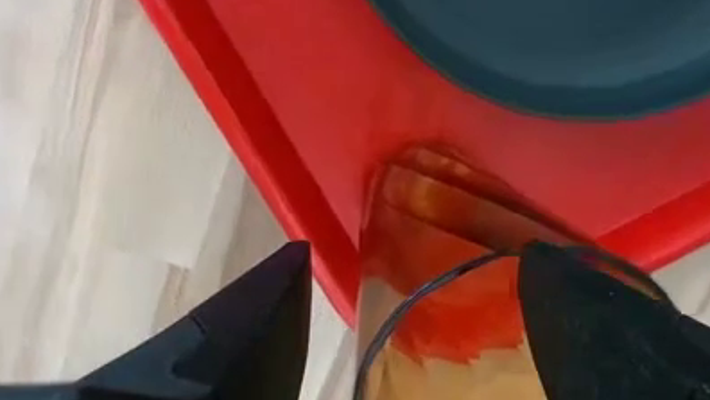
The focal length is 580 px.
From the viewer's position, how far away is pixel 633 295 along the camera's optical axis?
81 mm

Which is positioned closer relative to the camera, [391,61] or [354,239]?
[391,61]

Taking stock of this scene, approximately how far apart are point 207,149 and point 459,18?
139 mm

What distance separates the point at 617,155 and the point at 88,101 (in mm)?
270

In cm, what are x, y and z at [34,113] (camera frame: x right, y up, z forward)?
(-15.3, 4.1, 27.8)

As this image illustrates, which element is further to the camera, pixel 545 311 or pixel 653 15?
pixel 653 15

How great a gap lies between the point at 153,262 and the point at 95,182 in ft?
0.167

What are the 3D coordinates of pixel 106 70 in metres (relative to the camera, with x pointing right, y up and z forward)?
(-0.117, 0.061, 0.274)

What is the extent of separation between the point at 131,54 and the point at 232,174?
2.91 inches

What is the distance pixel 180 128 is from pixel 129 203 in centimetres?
4.8

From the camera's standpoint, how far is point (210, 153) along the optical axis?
11.43 inches

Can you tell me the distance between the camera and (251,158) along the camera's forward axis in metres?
0.273

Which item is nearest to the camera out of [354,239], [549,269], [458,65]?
[549,269]

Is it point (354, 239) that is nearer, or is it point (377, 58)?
point (377, 58)

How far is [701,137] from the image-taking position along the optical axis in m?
0.304

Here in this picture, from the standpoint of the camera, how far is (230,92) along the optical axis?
0.268 metres

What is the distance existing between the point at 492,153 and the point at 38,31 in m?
0.226

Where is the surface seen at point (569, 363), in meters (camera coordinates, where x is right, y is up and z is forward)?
(0.032, -0.024, 0.086)

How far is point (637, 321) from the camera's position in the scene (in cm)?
7.2

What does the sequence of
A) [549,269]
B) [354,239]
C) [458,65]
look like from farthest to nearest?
[354,239] → [458,65] → [549,269]

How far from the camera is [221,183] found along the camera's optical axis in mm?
296

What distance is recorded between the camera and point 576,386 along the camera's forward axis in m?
0.084

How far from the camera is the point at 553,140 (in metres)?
0.299
